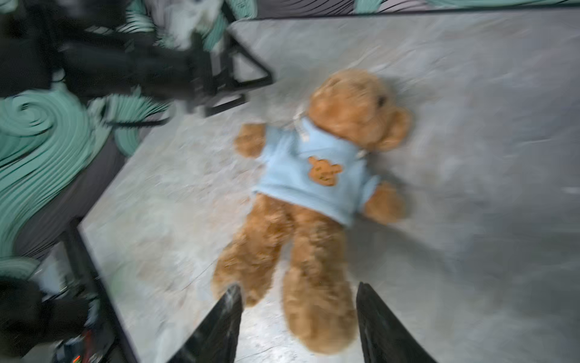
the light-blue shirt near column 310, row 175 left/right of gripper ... right
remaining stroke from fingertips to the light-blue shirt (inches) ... 5.6
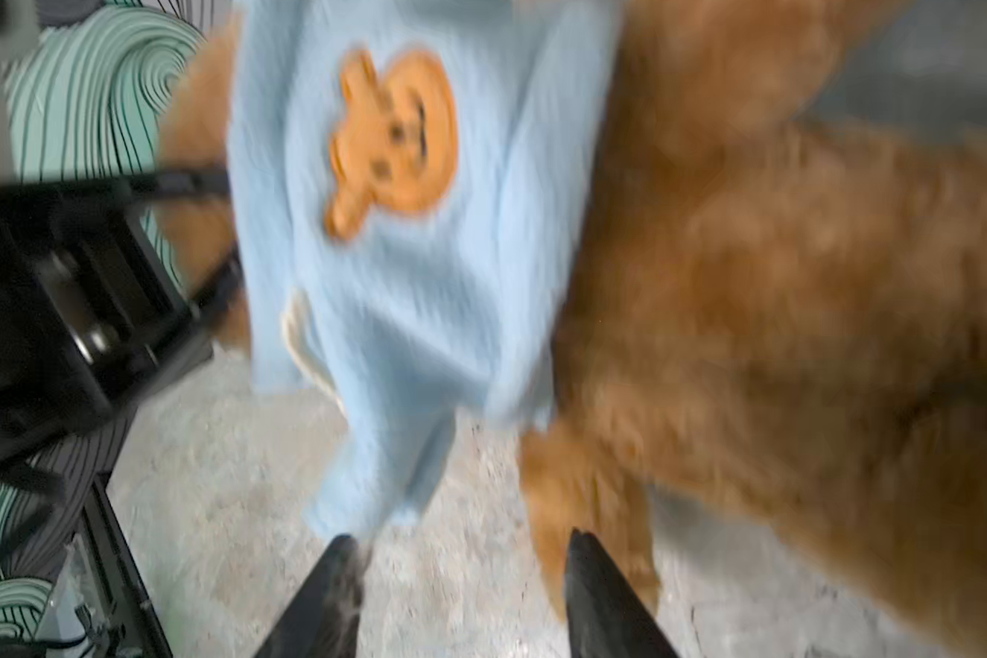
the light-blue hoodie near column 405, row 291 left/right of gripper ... left
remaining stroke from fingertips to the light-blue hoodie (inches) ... 1.5
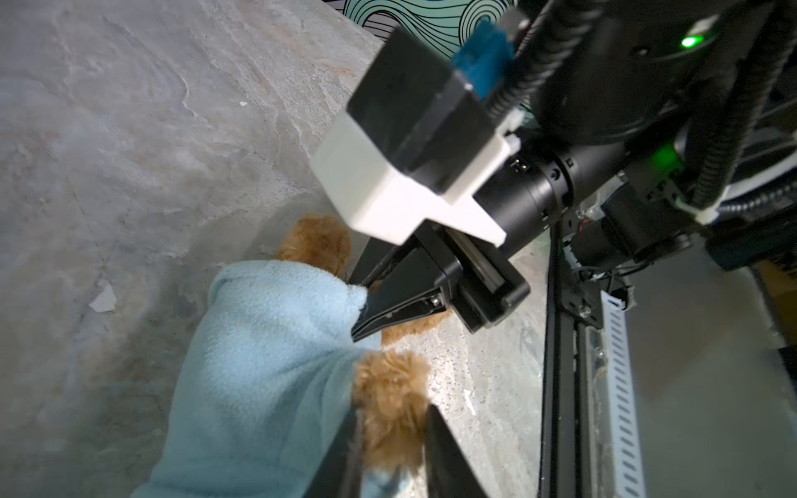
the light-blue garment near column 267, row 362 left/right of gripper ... left
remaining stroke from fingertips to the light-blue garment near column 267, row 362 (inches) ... 1.2
